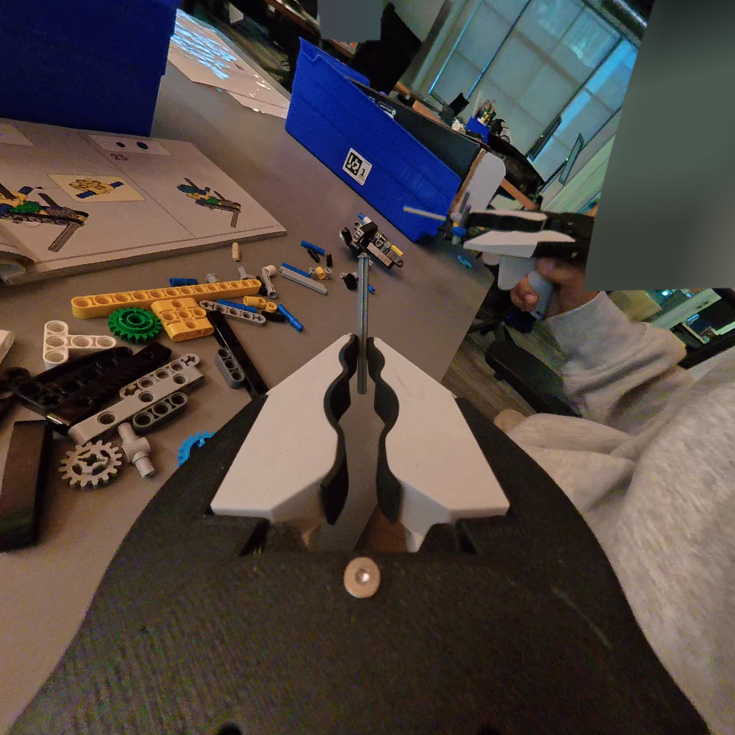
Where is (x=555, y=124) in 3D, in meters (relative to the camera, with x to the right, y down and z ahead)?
(2.243, -2.891, 3.676)

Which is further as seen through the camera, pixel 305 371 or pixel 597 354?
pixel 597 354

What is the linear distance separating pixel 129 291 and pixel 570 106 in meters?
6.734

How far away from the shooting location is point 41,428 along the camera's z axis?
0.105 m

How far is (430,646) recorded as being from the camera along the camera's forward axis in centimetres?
4.3

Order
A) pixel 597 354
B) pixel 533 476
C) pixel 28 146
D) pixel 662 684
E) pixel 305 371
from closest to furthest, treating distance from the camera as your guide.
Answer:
pixel 662 684 → pixel 533 476 → pixel 305 371 → pixel 28 146 → pixel 597 354

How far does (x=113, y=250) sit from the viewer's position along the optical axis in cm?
17.7

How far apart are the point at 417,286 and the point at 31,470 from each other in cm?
35.5

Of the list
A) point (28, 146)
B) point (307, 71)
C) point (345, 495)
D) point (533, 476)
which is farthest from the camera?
point (307, 71)

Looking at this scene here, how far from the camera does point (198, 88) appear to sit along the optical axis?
391 millimetres

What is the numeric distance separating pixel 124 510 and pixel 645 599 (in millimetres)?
211

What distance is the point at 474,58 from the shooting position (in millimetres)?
4951

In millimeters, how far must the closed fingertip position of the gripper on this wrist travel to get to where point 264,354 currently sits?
78

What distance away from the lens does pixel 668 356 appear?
1.029 feet

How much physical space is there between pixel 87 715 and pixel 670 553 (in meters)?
0.193

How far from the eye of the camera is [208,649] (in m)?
0.043

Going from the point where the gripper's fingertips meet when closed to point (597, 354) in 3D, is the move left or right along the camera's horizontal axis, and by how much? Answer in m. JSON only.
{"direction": "right", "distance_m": 0.252}

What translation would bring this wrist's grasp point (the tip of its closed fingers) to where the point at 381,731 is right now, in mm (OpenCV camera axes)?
(2, 58, -116)

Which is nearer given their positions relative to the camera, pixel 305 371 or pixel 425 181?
pixel 305 371

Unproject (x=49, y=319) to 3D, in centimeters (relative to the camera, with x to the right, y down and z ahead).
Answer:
(-14.6, -2.2, 14.1)

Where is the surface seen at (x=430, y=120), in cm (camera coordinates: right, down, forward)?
(8.6, -33.9, 42.3)

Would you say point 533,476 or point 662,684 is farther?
point 533,476

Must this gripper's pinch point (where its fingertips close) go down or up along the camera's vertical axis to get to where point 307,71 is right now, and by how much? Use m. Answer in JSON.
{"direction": "up", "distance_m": 0.382}

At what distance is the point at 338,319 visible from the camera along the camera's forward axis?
0.256m

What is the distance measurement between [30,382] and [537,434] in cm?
28.8

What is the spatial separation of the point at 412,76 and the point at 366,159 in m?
6.381

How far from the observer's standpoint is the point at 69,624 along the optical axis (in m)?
0.094
